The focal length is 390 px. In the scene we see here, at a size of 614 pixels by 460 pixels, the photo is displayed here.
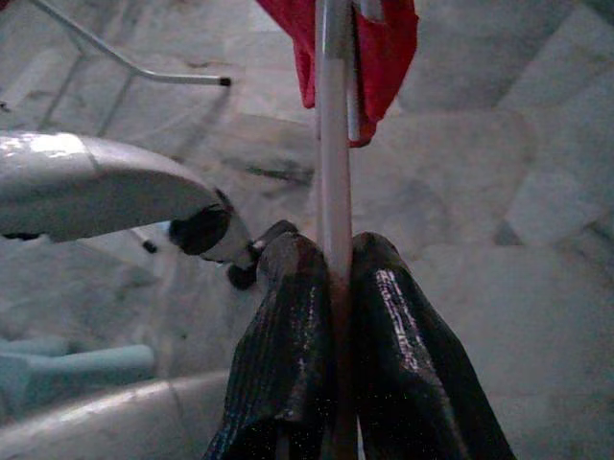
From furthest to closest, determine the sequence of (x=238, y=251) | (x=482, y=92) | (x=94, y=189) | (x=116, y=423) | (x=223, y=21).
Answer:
1. (x=223, y=21)
2. (x=482, y=92)
3. (x=238, y=251)
4. (x=94, y=189)
5. (x=116, y=423)

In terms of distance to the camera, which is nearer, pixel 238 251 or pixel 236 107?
pixel 238 251

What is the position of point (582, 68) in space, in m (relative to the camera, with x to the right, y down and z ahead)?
(0.567, -0.323, 0.790)

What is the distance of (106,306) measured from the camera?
2.940ft

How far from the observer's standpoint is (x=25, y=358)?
62.2cm

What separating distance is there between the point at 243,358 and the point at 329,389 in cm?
1.5

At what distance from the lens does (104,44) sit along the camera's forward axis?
40.74 inches

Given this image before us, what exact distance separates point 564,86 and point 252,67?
0.72 meters

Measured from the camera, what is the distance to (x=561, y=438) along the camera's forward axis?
56.1 centimetres

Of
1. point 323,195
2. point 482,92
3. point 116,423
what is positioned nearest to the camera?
point 323,195

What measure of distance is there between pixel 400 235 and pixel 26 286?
947 millimetres

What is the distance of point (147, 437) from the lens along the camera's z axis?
0.22 m

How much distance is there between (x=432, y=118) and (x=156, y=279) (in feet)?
2.29

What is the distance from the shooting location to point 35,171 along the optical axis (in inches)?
11.42

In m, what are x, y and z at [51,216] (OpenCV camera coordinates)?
(-0.200, -0.008, 0.304)

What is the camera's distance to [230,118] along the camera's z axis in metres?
0.97

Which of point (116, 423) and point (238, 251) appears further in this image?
point (238, 251)

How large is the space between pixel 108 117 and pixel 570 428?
1.27m

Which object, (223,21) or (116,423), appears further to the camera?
(223,21)

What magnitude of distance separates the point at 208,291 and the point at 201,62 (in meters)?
0.66

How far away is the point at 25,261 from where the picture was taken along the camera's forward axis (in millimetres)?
1034

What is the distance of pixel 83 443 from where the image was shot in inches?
7.78

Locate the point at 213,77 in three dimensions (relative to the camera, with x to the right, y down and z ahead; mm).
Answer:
(-246, -398, 1031)
